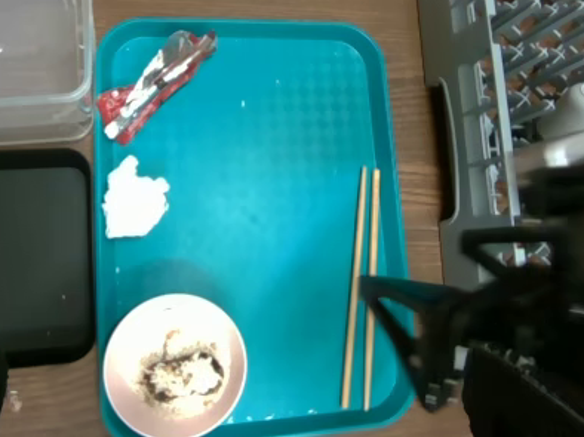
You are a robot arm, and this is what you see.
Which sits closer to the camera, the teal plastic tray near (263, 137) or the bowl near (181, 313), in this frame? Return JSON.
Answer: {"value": "bowl"}
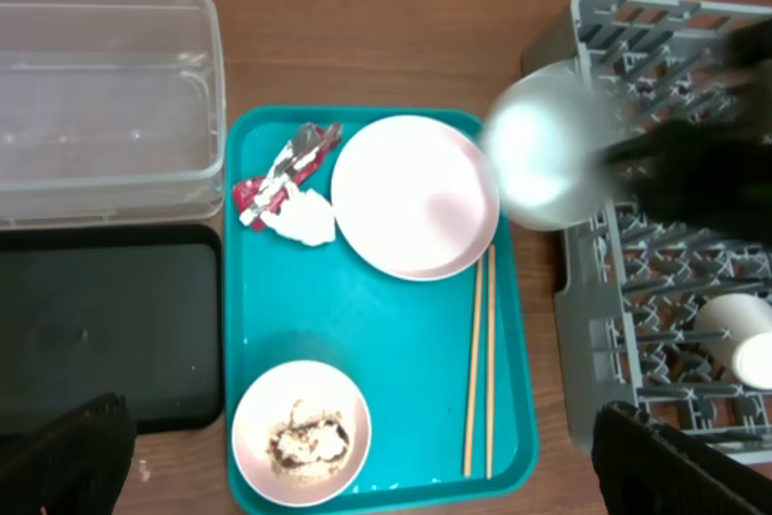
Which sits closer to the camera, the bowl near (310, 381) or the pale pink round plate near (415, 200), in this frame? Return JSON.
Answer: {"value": "bowl"}
